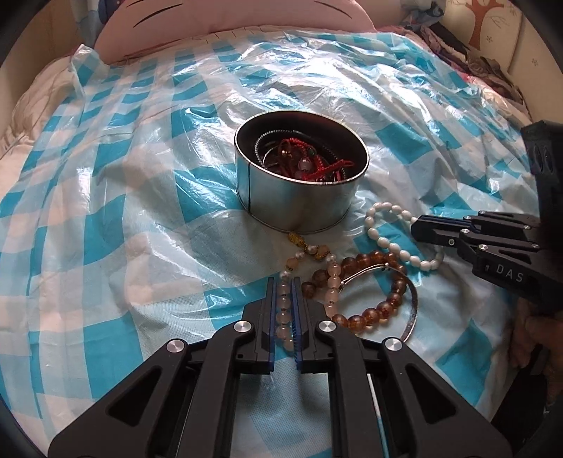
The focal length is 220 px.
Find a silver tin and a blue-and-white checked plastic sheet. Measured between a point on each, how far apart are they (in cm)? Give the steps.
Silver tin: at (299, 200), depth ≈ 12.9 cm
Blue-and-white checked plastic sheet: at (123, 197), depth ≈ 15.7 cm
Difference across the image ≈ 15.2 cm
Depth difference = 15.7 - 12.9 = 2.8 cm
Straight-line distance = √(difference across the image² + depth difference²) = √(15.2² + 2.8²) = 15.5 cm
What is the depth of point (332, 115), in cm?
23.0
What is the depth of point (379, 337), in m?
0.111
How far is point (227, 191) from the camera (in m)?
0.166
